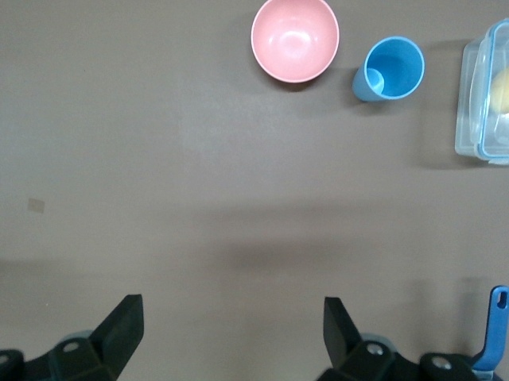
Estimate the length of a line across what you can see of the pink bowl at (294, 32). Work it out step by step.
Physical span ≈ 13.5 cm
Edges: (251, 41), (338, 41)
Span in the image = 338 - 251 = 87 px
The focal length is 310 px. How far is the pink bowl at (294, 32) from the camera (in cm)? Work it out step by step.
Distance from the camera = focal length · physical span / span in the image = 310 · 13.5 / 87 = 48.1 cm
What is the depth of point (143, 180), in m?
0.56
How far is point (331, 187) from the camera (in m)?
0.55
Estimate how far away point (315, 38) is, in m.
0.50
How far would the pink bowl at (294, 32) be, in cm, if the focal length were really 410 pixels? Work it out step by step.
Distance from the camera = focal length · physical span / span in the image = 410 · 13.5 / 87 = 63.6 cm
